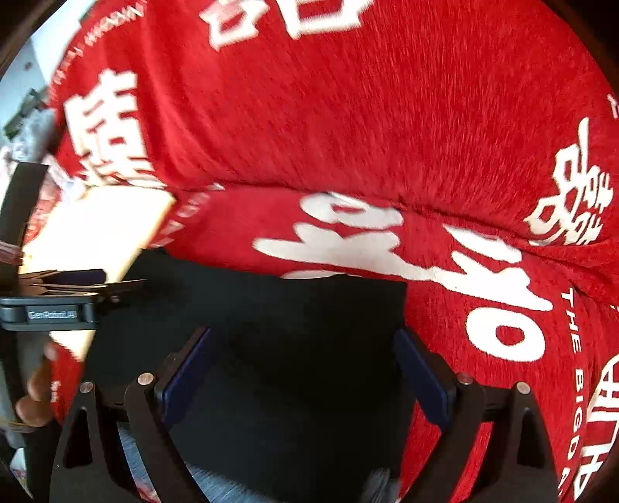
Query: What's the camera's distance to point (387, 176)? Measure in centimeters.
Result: About 24.4 cm.
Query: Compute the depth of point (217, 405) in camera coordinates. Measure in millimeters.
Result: About 125 mm.
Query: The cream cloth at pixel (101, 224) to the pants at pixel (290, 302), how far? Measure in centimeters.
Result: About 47.6 cm.
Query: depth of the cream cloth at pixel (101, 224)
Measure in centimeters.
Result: About 36.0 cm.
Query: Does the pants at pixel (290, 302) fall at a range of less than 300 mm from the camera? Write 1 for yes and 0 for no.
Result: 1
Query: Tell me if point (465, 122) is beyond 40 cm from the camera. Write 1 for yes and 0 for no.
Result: 0
